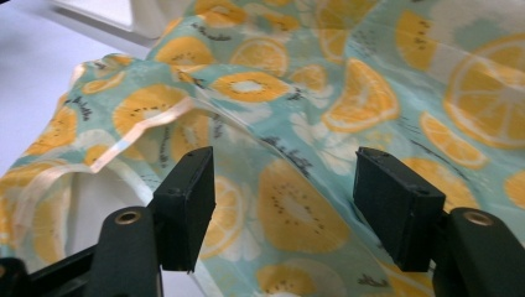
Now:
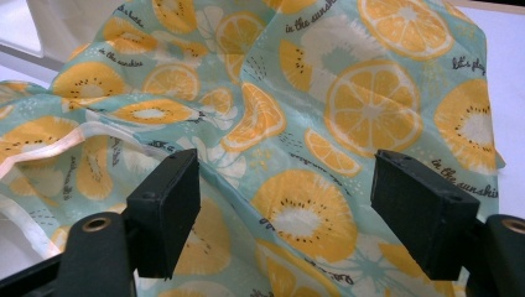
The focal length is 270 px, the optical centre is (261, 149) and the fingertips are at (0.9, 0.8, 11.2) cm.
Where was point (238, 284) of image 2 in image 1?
[347, 266]
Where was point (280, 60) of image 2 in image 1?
[395, 34]
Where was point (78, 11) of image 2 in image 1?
out of view
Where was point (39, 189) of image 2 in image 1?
[144, 156]
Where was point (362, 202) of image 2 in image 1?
[493, 201]
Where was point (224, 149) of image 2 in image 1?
[328, 128]
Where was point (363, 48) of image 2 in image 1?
[517, 19]
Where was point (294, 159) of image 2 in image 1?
[415, 146]
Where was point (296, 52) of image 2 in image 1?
[419, 25]
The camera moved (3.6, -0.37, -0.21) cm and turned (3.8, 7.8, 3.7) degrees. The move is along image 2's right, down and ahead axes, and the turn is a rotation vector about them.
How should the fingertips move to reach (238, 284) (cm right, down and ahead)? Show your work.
Match in image 1: (347, 266)
Lens distortion: small
Corrected for the turn = (347, 266) rotated by (-3.8, -7.8, -3.7) degrees = (318, 279)
Parallax in x = 318 − 238 = 80 px
Pixels from centre = 318 − 261 = 57 px
Depth = (focal length × move right − pixels from centre × move ahead) ÷ parallax = (270 × 3.6 − 57 × (-0.21)) ÷ 80 = (972 − (-11.97)) ÷ 80 = 983.97 ÷ 80 = 12.3 cm
Right of the camera = (x − centre x) × depth ÷ focal length = (238 − 261) × 12.3 ÷ 270 = -1.0 cm
Down from the camera = (y − centre y) × depth ÷ focal length = (284 − 149) × 12.3 ÷ 270 = 6.2 cm
Offset = (right, down, depth) − fingertips = (-1.0, 6.2, 12.3) − (0.9, 0.8, 11.2) = (-1.9, 5.4, 1.1) cm
Between the fingers? no
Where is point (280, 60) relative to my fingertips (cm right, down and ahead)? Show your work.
Match in image 1: (395, 34)
Lens distortion: small
Corrected for the turn = (395, 34) rotated by (-3.8, -7.8, -3.7) degrees = (343, 53)
Parallax in x = 343 − 280 = 63 px
Pixels from centre = 343 − 261 = 82 px
Depth = (focal length × move right − pixels from centre × move ahead) ÷ parallax = (270 × 3.6 − 82 × (-0.21)) ÷ 63 = (972 − (-17.22)) ÷ 63 = 989.22 ÷ 63 = 15.7 cm
Right of the camera = (x − centre x) × depth ÷ focal length = (280 − 261) × 15.7 ÷ 270 = 1.1 cm
Down from the camera = (y − centre y) × depth ÷ focal length = (60 − 149) × 15.7 ÷ 270 = -5.2 cm
Offset = (right, down, depth) − fingertips = (1.1, -5.2, 15.7) − (0.9, 0.8, 11.2) = (0.2, -6.0, 4.5) cm
Between the fingers? no
